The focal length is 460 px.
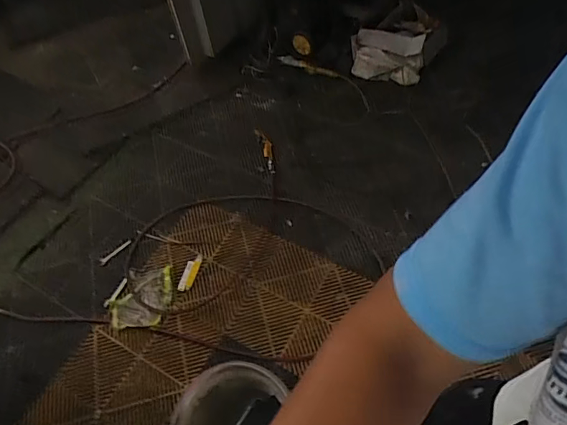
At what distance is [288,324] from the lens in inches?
58.83

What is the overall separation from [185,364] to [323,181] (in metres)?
0.860

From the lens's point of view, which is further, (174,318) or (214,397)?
(174,318)

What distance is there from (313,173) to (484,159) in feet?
2.297

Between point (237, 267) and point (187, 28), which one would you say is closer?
point (237, 267)

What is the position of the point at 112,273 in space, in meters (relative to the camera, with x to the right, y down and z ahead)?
(-0.599, 0.215, 1.598)

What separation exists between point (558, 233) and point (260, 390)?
112.5cm

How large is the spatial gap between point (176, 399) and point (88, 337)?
1.206 feet

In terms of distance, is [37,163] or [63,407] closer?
[63,407]

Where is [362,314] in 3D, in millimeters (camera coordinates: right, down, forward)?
(53, 69, 311)

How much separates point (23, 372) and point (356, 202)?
1319mm

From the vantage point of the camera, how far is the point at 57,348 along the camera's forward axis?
150.1cm

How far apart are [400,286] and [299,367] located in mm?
1204

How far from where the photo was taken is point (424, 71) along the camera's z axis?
200.5 centimetres

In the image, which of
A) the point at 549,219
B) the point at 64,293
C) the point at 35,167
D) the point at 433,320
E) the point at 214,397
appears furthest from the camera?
the point at 35,167

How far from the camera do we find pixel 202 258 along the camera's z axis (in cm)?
163.4

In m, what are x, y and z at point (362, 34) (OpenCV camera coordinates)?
(0.346, -0.775, 1.995)

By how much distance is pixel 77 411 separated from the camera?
4.541ft

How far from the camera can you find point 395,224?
167.8 centimetres

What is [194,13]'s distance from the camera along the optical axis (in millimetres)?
1888

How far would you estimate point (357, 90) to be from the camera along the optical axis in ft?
6.324

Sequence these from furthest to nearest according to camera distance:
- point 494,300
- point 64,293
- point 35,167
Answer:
point 35,167 > point 64,293 > point 494,300

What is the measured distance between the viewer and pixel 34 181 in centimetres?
187.9
